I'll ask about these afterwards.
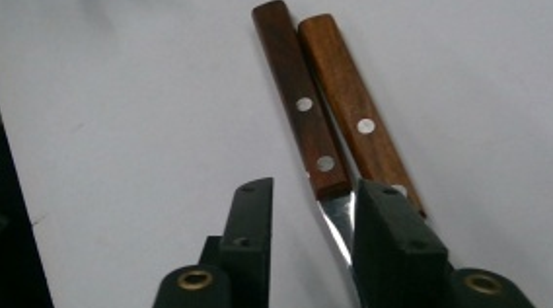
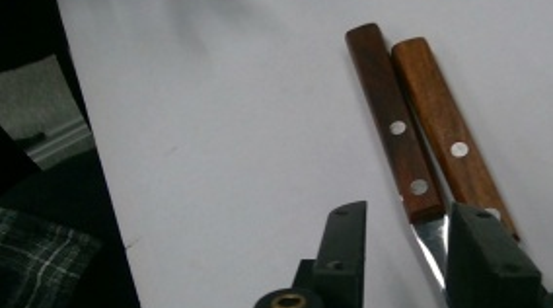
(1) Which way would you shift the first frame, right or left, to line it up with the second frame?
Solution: Right
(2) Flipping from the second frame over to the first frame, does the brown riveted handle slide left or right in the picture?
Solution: Left
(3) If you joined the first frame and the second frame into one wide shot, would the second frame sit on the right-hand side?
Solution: No
